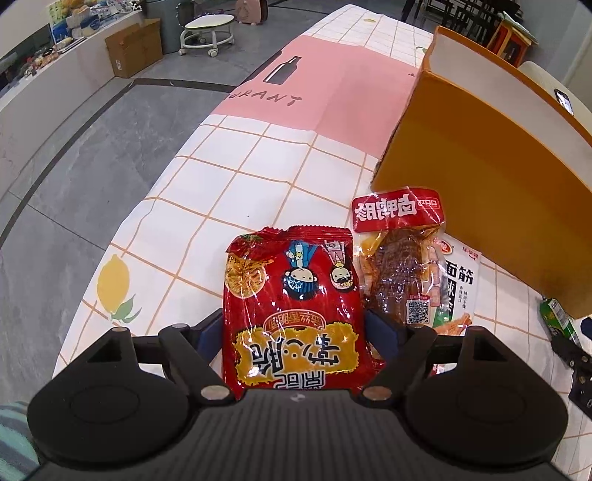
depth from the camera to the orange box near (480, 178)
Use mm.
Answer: roughly 148 millimeters
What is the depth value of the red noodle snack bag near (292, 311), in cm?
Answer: roughly 12.9 centimeters
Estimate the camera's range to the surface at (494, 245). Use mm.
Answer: roughly 184 millimeters
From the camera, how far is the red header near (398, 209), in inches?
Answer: roughly 7.3 inches
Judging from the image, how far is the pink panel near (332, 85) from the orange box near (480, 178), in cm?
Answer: roughly 22.2 centimeters
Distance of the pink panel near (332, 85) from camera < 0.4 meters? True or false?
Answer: true
